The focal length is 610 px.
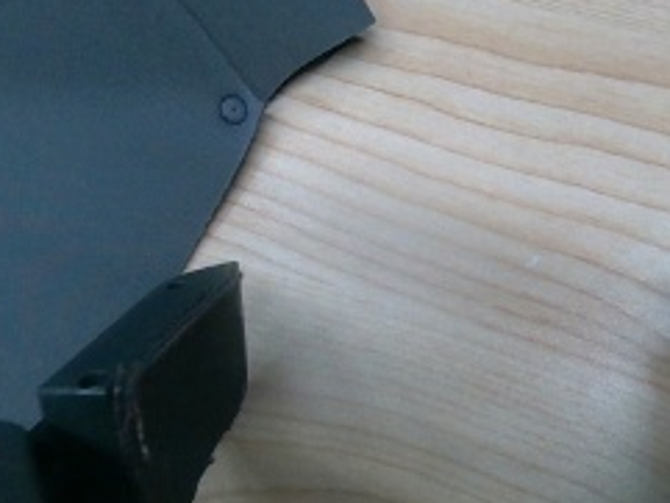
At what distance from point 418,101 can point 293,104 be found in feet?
0.092

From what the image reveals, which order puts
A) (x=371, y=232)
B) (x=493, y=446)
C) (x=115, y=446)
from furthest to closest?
(x=371, y=232), (x=493, y=446), (x=115, y=446)

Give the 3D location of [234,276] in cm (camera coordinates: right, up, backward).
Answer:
(-1.4, -0.4, -9.1)

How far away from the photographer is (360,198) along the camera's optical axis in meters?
0.125

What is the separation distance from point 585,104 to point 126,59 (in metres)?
0.093

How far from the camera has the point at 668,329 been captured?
0.337 feet

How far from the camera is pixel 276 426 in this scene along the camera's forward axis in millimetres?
107

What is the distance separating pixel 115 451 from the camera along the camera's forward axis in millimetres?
65

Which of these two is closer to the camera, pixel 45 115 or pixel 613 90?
pixel 45 115

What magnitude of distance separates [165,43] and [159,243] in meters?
0.037

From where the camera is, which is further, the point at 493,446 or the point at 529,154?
the point at 529,154

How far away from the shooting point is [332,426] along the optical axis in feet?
0.344

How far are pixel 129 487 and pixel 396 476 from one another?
1.87 inches

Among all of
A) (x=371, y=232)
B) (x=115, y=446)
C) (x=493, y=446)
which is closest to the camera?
(x=115, y=446)

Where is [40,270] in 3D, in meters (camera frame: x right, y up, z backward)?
(-0.048, -0.003, -0.108)

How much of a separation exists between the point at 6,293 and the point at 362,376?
0.060 m

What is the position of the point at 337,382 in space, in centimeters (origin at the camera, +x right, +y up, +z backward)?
(0.1, -2.3, -10.8)

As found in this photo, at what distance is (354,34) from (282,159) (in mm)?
35

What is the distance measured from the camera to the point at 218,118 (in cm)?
12.8

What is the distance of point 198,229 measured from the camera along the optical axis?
0.406ft

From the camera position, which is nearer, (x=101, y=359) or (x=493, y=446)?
(x=101, y=359)

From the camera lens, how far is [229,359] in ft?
0.289

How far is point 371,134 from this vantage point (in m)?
0.132
